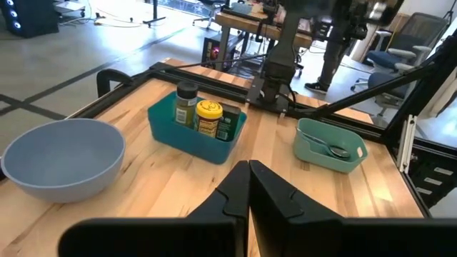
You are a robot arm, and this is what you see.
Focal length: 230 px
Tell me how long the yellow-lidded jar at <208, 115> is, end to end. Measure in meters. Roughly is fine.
0.06 metres
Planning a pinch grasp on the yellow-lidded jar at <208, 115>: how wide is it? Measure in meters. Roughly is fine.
0.04 metres
